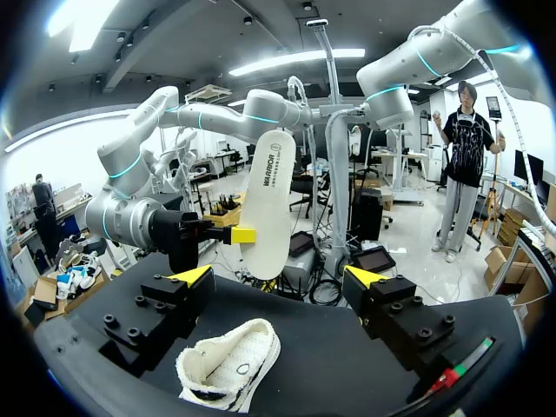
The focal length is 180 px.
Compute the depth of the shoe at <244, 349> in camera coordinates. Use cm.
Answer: around 24.1 centimeters
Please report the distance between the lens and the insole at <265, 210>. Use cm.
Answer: around 28.8 centimeters
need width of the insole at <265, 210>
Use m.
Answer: around 0.069 meters
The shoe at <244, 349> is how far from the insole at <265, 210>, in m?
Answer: around 0.251 meters
